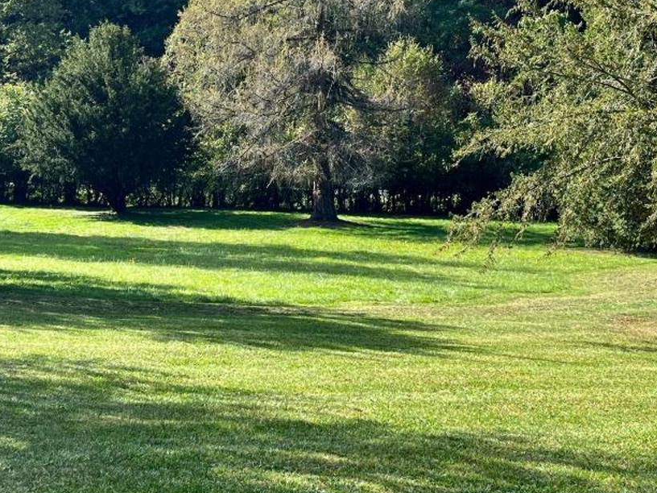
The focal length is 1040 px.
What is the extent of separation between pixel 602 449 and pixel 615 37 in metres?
10.9

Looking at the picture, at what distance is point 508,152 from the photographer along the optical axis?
20.1m

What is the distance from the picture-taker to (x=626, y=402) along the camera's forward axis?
11714 mm

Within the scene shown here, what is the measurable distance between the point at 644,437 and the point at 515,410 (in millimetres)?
1473

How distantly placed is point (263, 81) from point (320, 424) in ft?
103

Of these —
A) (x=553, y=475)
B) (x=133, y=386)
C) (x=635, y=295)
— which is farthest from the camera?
(x=635, y=295)

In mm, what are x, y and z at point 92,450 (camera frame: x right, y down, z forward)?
(-1730, 1482, 7815)

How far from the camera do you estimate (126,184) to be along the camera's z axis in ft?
150

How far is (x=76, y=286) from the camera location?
22619mm

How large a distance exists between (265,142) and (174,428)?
3195 cm

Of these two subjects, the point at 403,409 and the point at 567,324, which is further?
the point at 567,324

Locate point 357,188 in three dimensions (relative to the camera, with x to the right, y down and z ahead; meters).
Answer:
(1.26, -2.51, 44.59)

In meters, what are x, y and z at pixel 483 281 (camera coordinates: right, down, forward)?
(4.07, 0.88, 27.53)

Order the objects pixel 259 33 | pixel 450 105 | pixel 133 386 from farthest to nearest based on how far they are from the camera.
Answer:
pixel 450 105 → pixel 259 33 → pixel 133 386

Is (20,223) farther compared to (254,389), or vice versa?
(20,223)

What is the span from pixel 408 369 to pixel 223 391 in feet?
10.8

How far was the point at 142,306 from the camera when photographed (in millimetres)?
19617

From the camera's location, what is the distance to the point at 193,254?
31083 millimetres

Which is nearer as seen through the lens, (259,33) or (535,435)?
(535,435)

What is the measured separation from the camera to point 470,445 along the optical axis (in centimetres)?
878

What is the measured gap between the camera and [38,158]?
4529 centimetres

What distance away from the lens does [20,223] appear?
41.8m

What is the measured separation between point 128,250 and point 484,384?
67.3 ft
